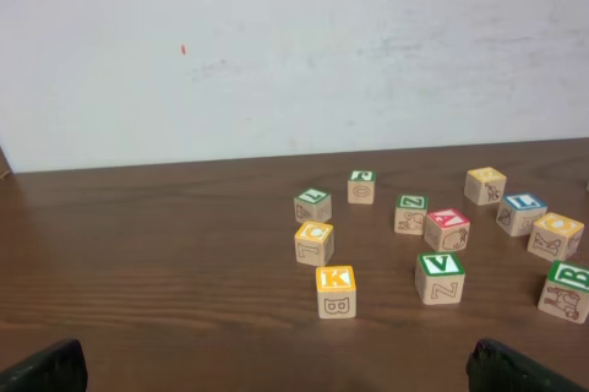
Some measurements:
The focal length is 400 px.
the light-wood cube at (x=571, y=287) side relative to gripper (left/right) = Right
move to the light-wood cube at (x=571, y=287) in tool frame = 8.4 inches right, 3.7 inches down, 6.4 inches forward
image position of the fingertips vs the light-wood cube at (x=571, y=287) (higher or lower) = Lower
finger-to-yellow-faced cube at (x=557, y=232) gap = 13.6 inches
